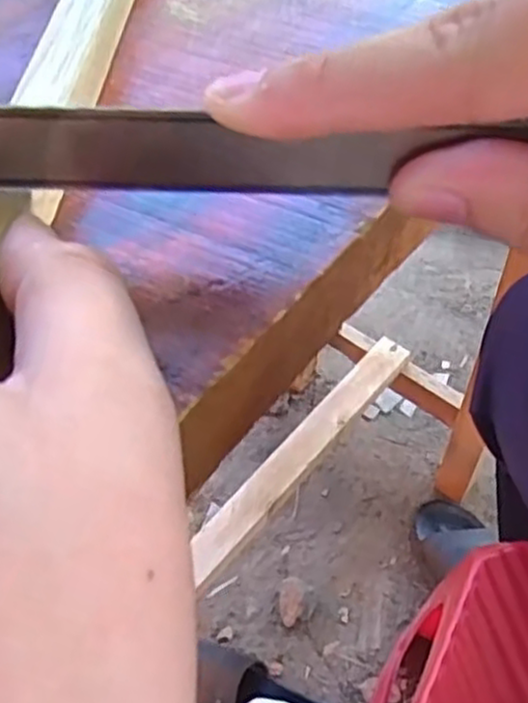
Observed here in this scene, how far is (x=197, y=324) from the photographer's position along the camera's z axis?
0.497ft

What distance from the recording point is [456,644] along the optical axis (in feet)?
1.721

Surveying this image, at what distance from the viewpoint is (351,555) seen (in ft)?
3.388

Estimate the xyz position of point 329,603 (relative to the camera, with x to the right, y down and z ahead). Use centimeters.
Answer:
(8.8, 33.1, 99.4)

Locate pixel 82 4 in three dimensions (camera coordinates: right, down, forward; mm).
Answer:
(-51, -97, 201)

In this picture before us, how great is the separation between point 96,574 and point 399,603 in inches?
38.40

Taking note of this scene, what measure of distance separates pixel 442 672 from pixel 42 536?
0.501 metres

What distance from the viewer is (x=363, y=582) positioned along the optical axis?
39.74 inches

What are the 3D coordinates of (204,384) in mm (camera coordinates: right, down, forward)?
(-11, 6, 144)

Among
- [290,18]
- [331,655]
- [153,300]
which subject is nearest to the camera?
[153,300]

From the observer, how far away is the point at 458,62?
0.364ft

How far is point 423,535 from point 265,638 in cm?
24.8

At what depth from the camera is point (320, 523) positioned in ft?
3.490

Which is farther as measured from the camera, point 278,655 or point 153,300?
point 278,655

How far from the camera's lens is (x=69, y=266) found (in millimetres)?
129

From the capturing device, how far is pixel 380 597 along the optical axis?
0.995 metres

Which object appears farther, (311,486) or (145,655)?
(311,486)

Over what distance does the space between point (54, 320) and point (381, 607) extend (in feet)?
3.118

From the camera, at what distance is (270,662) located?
95.5 centimetres

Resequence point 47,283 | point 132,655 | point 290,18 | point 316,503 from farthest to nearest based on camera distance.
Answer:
point 316,503 → point 290,18 → point 47,283 → point 132,655

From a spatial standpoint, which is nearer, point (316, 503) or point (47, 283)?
point (47, 283)

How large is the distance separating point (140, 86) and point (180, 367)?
0.097m

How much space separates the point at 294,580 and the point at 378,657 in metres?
0.140
